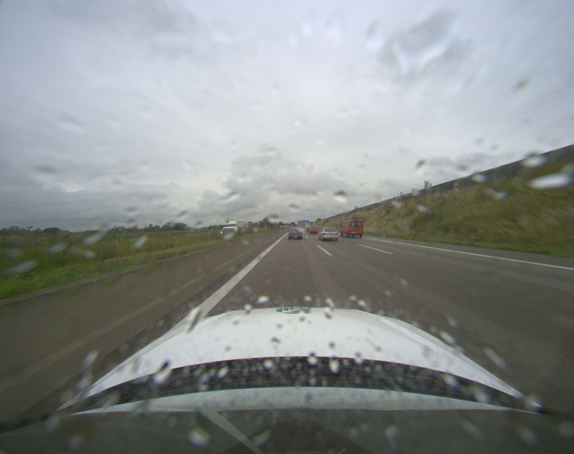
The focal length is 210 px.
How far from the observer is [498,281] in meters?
5.74

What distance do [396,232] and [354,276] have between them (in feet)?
99.1

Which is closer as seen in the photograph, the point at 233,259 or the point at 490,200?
the point at 233,259

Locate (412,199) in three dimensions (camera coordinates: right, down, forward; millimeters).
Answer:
(24850, -5206, 43994)

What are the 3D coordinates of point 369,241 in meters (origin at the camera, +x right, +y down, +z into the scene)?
(7.41, 1.51, 20.42)

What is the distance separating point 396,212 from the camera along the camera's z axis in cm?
4506

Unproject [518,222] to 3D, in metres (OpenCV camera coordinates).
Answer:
(17.84, -0.29, 16.84)

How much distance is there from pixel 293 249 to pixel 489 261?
9.80 m

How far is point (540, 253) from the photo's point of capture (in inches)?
464

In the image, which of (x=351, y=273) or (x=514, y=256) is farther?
(x=514, y=256)

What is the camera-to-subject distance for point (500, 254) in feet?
35.6

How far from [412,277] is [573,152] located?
26518mm

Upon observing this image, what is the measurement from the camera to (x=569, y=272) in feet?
21.8

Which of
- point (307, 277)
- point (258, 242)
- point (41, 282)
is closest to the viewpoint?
point (41, 282)

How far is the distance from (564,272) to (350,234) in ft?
69.7

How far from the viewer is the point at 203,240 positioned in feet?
33.9

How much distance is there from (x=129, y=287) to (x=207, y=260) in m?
2.84

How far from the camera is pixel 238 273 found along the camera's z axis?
7.18 meters

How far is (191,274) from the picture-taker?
5.01 m

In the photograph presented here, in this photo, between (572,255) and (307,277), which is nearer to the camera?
(307,277)

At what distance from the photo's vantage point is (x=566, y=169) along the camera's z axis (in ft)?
58.4

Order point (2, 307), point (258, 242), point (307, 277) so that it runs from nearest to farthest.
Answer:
point (2, 307) → point (307, 277) → point (258, 242)

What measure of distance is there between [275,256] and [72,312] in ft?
29.8
